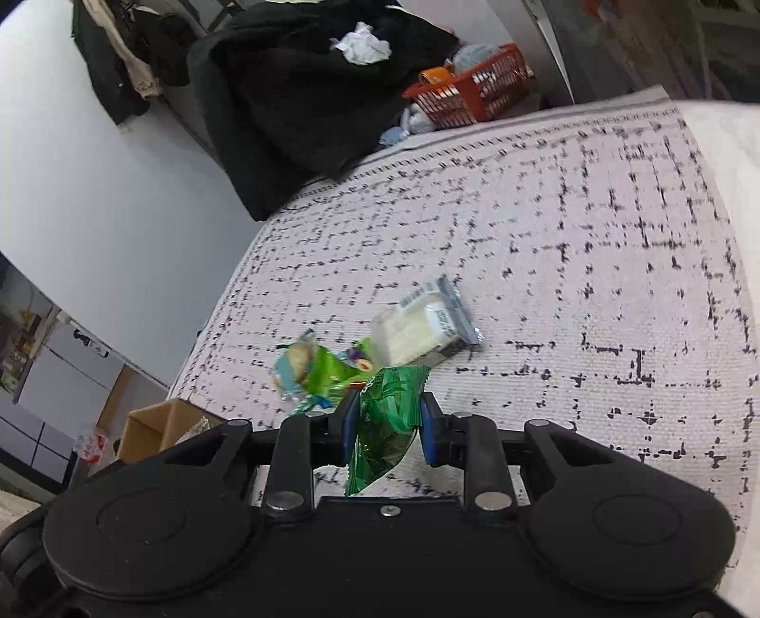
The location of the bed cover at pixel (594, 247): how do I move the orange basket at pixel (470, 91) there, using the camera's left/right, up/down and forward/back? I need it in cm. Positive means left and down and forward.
[-3.7, 23.4, -16.4]
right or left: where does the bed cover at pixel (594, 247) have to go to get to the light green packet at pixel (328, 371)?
left
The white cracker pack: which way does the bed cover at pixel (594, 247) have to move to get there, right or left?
left
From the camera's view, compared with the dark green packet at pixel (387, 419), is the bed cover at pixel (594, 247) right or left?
right
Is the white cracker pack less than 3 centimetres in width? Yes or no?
No
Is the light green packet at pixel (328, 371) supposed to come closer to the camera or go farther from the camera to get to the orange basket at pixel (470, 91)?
farther
